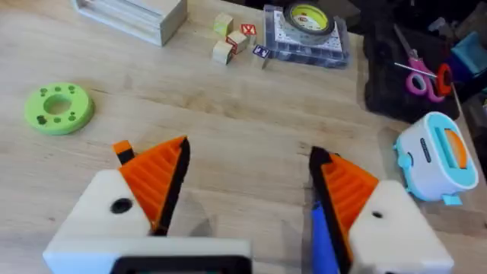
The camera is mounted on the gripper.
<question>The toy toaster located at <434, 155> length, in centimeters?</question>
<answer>14.0</answer>
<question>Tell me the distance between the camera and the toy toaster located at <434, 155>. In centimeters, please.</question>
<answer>43.0</answer>
